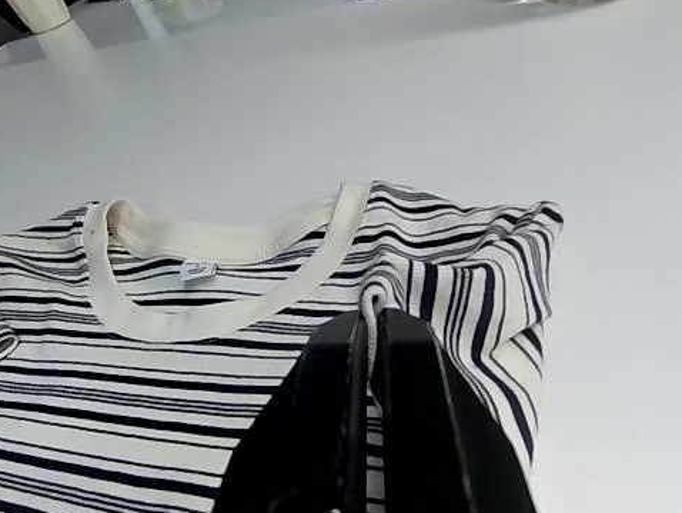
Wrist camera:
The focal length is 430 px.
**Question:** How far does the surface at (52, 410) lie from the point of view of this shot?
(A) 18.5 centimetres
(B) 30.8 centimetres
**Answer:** A

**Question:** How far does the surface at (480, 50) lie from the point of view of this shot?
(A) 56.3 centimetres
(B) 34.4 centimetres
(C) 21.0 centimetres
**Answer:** B

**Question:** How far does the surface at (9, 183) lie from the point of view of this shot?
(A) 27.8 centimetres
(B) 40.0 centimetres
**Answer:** B

